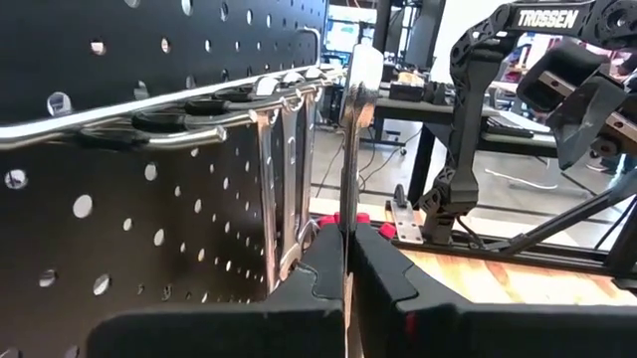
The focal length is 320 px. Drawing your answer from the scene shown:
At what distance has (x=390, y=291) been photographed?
63mm

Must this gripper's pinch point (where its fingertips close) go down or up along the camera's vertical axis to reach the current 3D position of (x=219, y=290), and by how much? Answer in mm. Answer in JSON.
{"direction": "down", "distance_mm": 39}

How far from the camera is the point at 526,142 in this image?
1121 mm

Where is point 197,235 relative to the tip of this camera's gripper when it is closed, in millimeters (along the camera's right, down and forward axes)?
(-64, 4, 32)

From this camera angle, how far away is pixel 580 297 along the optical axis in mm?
582

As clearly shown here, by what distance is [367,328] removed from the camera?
0.080 m

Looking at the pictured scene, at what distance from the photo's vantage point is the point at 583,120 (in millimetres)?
259

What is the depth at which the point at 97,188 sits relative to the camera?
0.280 ft

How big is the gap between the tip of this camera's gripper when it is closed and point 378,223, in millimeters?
635

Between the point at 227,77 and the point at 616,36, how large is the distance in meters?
0.400

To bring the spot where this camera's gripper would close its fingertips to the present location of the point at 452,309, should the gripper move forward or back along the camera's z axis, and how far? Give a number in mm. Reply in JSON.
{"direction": "back", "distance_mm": 69}

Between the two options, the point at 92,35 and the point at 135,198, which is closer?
the point at 92,35

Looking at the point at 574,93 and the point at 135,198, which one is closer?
the point at 135,198

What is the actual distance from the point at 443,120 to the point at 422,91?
0.464ft

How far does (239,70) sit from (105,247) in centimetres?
9.6

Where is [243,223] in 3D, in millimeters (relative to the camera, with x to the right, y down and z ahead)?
(-46, 24, 190)

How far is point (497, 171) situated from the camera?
3463 millimetres

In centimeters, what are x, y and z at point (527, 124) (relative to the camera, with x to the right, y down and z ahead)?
(76.1, -21.2, 118.2)

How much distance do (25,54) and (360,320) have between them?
0.096 meters

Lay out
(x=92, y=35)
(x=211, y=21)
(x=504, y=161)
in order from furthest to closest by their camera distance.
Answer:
(x=504, y=161) → (x=211, y=21) → (x=92, y=35)

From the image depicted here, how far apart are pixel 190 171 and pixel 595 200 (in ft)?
2.427

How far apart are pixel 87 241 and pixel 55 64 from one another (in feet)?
0.146

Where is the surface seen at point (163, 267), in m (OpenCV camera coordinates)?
(-0.059, 0.032, 0.121)

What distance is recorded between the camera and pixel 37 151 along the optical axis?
0.068m

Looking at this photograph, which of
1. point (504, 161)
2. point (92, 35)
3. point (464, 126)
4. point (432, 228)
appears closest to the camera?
point (92, 35)

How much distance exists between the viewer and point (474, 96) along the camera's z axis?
1.880ft
